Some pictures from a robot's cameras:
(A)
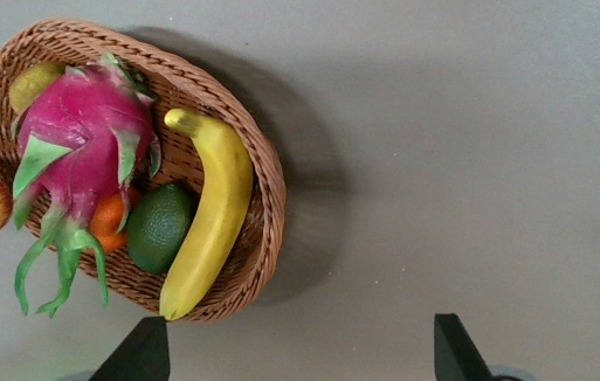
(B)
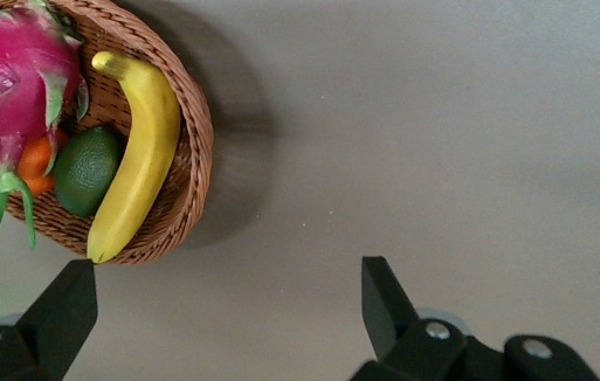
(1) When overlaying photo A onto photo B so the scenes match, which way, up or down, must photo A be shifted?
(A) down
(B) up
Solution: (B) up
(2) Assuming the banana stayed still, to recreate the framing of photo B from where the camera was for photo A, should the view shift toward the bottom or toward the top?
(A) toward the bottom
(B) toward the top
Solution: (A) toward the bottom
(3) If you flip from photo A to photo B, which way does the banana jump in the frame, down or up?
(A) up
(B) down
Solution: (A) up
